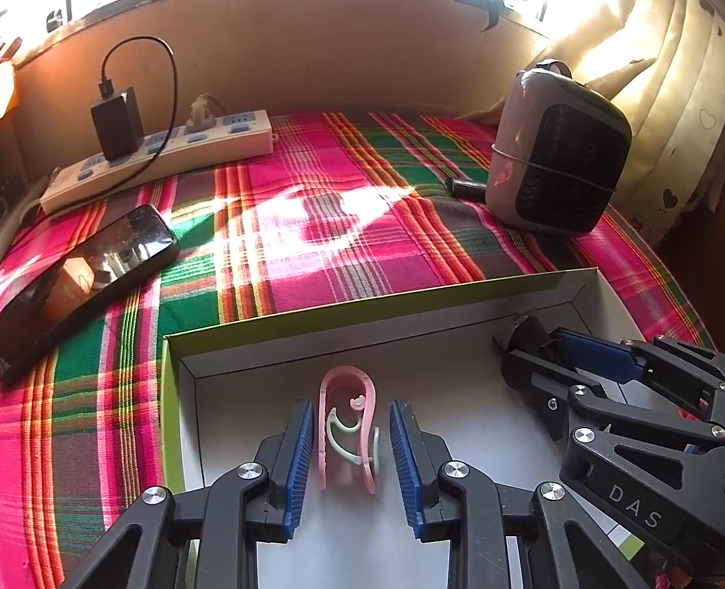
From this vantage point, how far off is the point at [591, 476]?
It's 63 millimetres away.
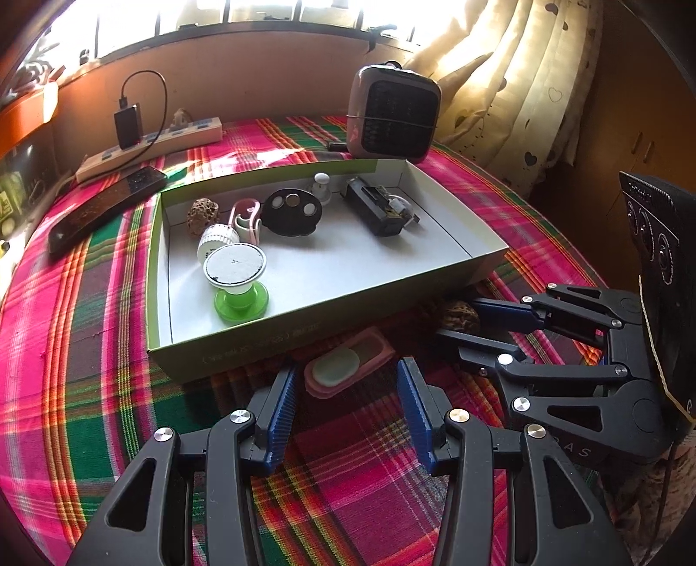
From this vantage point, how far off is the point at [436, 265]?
It's 205 millimetres away.
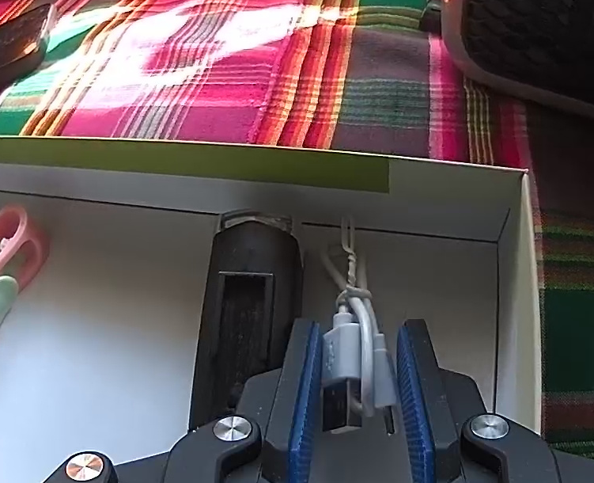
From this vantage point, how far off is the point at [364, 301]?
It's 124 millimetres away.
